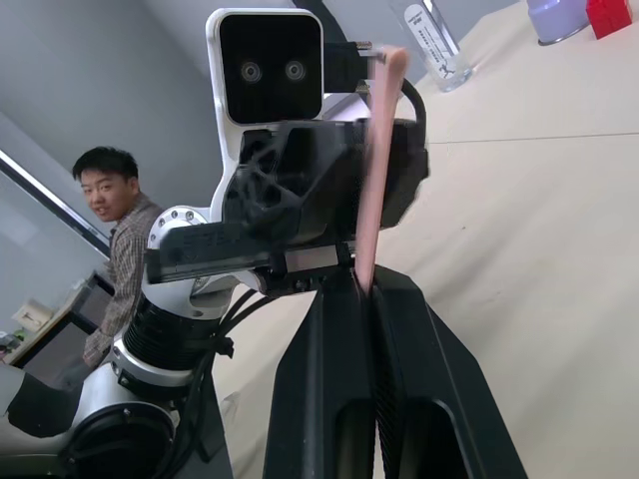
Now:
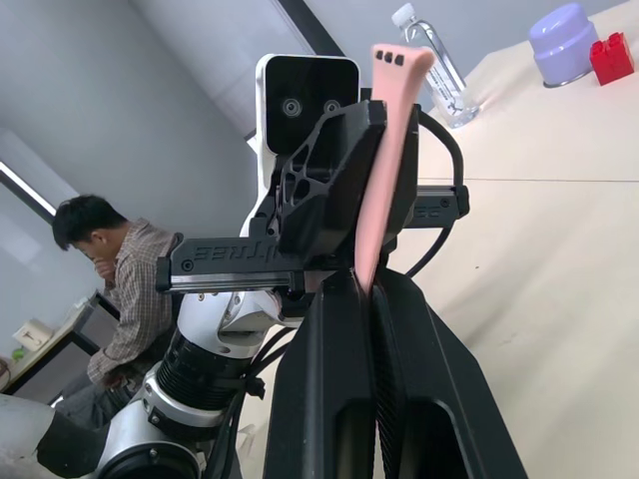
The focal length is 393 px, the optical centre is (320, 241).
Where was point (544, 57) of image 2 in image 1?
[539, 12]
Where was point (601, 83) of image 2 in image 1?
[598, 36]
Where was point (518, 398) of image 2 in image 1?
[499, 354]
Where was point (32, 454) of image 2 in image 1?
[3, 416]
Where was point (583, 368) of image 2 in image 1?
[566, 322]
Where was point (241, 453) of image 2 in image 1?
[225, 419]
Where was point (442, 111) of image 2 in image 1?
[434, 75]
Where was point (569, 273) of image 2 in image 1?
[556, 229]
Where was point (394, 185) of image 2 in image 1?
moved
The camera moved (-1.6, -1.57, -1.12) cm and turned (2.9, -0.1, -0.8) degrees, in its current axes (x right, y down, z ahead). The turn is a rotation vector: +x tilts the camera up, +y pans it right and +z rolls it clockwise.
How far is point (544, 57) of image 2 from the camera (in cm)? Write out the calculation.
In image 1: (539, 12)
Lens distortion: too large to triangulate
Estimated depth ≈ 49.3 cm
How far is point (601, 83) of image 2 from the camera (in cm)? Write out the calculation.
In image 1: (598, 36)
Lens distortion: small
Corrected for the turn = (598, 36) rotated by (-2.9, 0.1, 0.8) degrees = (595, 64)
Shift in y = 64 - 83 = -19 px
Pixels from centre = 64 - 241 = -177 px
Depth = (focal length * move down - pixels from centre * move ahead) / shift = (393 * (-1.57) - (-177) * (-1.12)) / (-19) = (-617.01 - 198.24) / (-19) = -815.25 / (-19) = 42.9 cm
